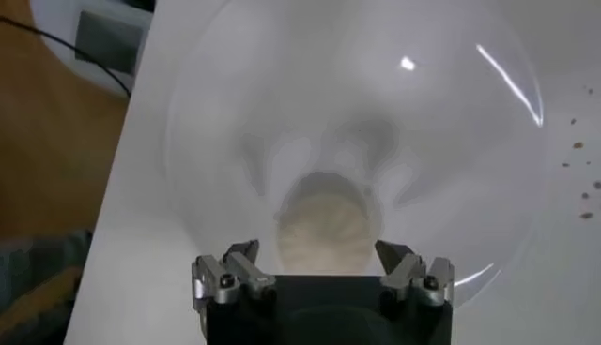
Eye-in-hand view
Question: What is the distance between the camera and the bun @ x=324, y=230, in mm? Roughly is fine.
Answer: Roughly 269 mm

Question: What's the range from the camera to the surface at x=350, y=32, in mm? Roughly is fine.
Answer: Roughly 268 mm

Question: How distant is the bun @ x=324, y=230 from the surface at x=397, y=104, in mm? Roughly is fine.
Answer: Roughly 129 mm

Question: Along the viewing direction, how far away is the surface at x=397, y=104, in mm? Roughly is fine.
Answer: Roughly 273 mm

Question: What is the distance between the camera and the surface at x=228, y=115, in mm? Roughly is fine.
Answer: Roughly 273 mm

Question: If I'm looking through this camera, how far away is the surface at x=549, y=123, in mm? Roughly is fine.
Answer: Roughly 280 mm

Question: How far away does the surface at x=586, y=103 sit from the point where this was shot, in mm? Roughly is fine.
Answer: Roughly 279 mm

